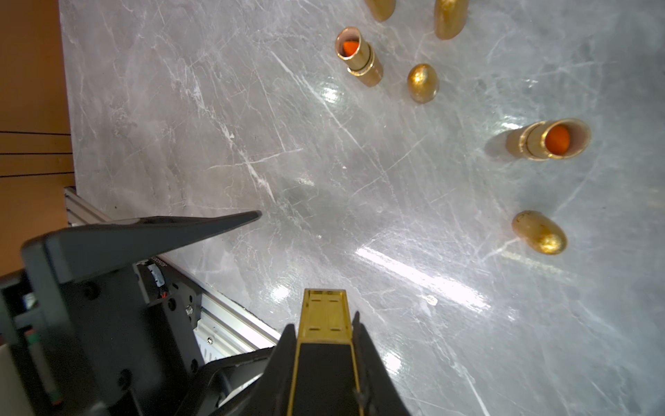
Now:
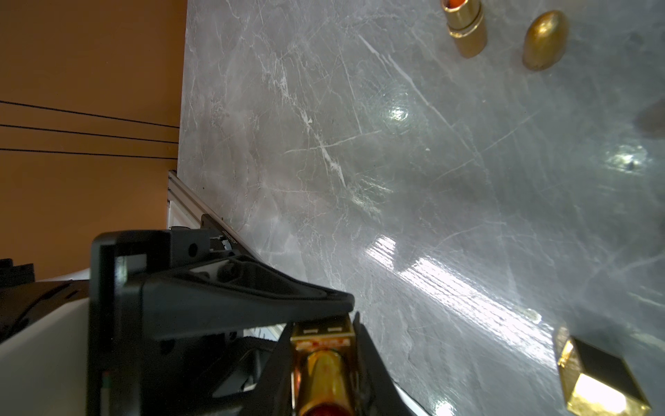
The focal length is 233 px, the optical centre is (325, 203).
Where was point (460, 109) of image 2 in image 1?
[367, 132]
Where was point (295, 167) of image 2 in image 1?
[221, 184]
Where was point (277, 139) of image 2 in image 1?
[198, 153]
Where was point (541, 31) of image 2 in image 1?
[417, 80]
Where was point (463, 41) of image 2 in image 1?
[362, 77]
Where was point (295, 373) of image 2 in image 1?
moved
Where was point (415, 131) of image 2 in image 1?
[332, 150]
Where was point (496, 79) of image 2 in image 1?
[393, 107]
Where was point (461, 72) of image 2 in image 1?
[365, 99]
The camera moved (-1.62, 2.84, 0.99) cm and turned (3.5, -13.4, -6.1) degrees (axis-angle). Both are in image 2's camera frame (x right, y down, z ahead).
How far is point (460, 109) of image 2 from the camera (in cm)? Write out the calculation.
Same point in image 1: (367, 132)
Lens distortion: small, but non-square pixels can throw off triangulation
Depth ≈ 17.6 cm
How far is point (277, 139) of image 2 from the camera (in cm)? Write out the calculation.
Same point in image 1: (198, 153)
Lens distortion: small
Without the rotation = (198, 153) rotated by (-3.5, 13.4, 6.1) degrees = (267, 162)
Shift in y = 162 - 139 = 23 px
Pixels from centre = 162 - 203 = -41 px
Depth = (focal length × move down - pixels from centre × move ahead) / shift = (233 × 2.84 - (-41) × 0.99) / 23 = (661.72 - (-40.59)) / 23 = 702.31 / 23 = 30.5 cm
